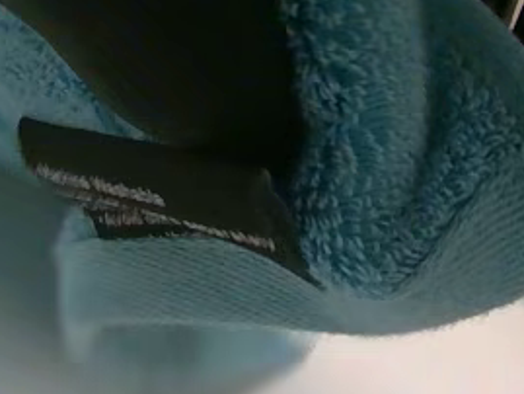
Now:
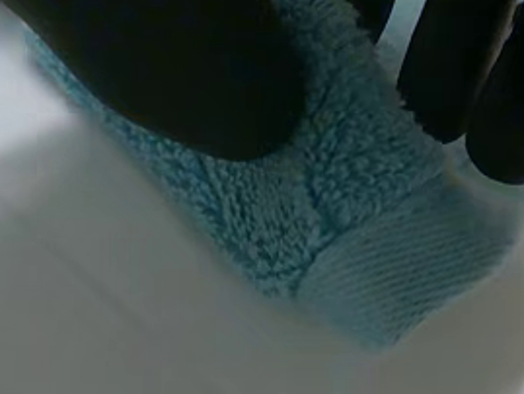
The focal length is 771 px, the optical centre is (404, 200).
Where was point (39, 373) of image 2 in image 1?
out of view
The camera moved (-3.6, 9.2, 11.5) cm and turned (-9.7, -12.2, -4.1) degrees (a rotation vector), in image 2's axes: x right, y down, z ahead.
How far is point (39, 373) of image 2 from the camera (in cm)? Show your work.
Match in image 1: out of view, so can't triangulate
Depth: about 10.1 cm
